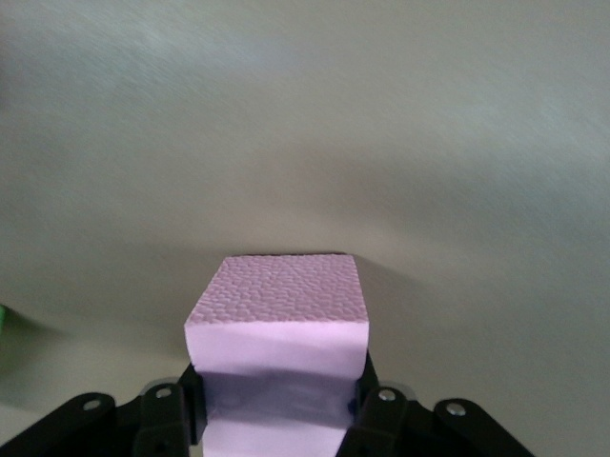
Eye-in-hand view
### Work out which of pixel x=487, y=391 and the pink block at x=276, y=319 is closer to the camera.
the pink block at x=276, y=319

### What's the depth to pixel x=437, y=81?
~6.0 inches

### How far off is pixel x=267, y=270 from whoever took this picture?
~6.1 inches

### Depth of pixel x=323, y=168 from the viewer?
~6.5 inches

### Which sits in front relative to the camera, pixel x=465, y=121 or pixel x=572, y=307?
pixel x=465, y=121

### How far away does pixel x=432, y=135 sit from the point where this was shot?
~6.3 inches

